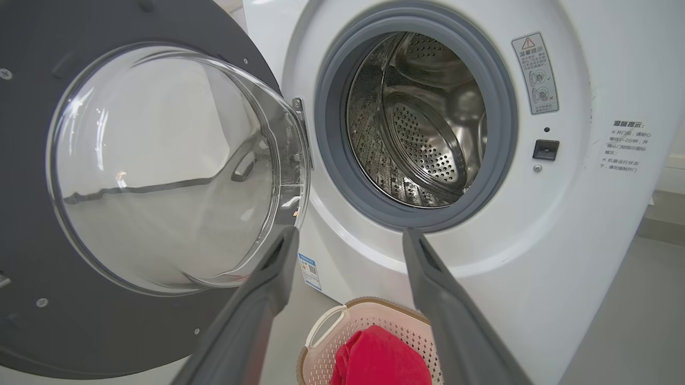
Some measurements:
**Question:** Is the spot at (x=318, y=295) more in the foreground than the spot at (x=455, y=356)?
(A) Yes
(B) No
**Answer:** B

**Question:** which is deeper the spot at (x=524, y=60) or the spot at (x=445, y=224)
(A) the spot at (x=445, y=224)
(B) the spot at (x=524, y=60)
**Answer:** A

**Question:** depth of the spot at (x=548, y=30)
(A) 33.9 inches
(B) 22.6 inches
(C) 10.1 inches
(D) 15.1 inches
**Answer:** C

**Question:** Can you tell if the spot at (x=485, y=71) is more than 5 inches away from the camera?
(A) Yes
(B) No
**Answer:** A

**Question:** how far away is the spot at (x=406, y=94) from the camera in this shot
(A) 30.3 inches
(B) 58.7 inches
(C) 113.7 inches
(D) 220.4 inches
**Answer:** A

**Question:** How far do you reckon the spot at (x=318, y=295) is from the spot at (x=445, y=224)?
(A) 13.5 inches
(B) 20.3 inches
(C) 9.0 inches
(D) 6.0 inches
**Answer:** B

